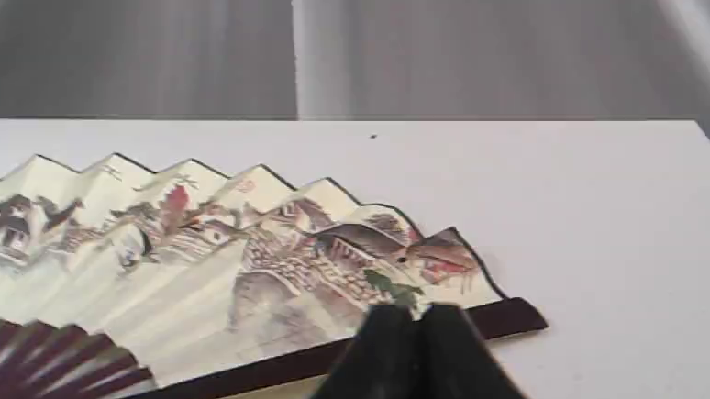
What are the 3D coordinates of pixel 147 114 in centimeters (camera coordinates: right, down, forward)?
(-36.2, -15.0, 148.5)

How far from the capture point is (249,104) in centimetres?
145.3

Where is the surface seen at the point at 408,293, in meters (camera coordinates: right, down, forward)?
(0.030, 0.053, 0.472)

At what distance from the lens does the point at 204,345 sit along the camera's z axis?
43.7 cm

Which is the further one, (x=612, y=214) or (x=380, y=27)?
(x=380, y=27)

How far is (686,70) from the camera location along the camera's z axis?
1.413 m

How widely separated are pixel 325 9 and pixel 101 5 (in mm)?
369

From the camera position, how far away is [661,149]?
2.086 feet

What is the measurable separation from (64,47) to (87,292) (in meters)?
1.067

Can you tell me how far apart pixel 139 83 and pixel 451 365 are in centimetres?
143.3

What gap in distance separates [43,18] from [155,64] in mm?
192

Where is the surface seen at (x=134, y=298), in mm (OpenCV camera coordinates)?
(-121, 54, 475)

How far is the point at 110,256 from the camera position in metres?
0.515

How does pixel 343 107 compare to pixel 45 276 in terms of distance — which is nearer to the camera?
pixel 45 276

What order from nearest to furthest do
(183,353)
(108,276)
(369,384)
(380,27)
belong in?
(369,384) → (183,353) → (108,276) → (380,27)

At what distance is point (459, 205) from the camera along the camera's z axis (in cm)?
57.5

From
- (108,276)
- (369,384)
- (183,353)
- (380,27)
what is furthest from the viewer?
(380,27)

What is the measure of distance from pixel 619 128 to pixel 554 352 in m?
0.296

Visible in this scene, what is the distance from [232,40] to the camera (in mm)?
1407

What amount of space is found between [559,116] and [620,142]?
2.778ft

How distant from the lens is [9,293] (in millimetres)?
486

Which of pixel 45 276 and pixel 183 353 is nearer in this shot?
pixel 183 353

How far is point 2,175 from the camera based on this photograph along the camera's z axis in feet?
2.097
